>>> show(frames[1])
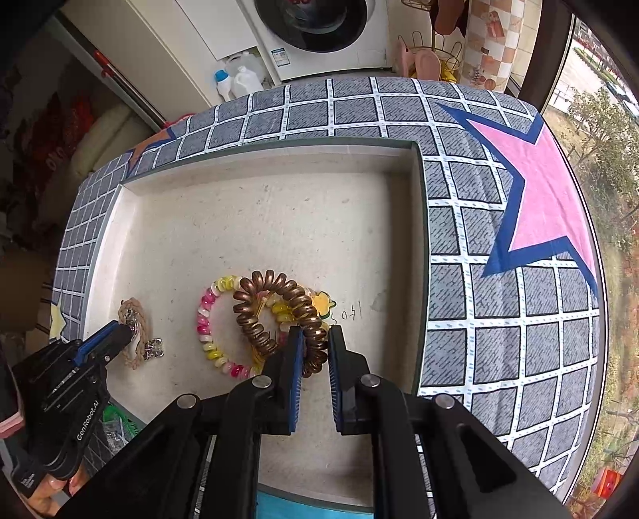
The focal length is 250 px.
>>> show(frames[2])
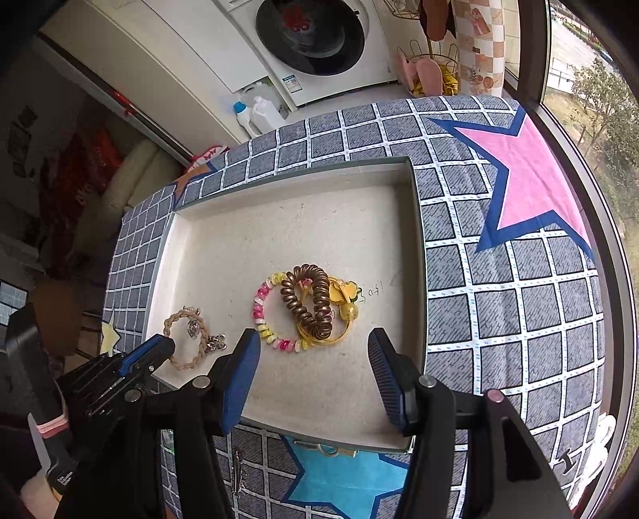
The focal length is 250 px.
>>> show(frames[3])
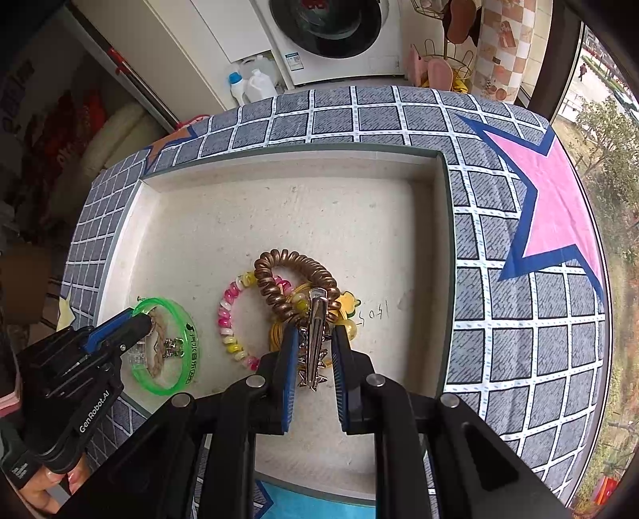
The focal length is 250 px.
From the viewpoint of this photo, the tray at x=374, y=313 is 5.5 in away.
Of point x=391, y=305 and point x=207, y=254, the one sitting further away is point x=207, y=254.
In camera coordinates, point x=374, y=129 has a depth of 7.2 in.
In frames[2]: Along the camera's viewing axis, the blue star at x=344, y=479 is 5.6 in out.
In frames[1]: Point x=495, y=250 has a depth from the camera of 5.0 in.
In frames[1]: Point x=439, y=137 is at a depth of 6.0 in.
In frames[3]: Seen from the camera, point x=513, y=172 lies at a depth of 5.5 in.
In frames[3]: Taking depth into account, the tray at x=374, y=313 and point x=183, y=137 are 12.0 in apart.
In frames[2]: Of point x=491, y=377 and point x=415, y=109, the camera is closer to point x=491, y=377.
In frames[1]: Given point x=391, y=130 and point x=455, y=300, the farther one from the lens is point x=391, y=130.
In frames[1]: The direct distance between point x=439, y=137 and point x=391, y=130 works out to 1.5 in.
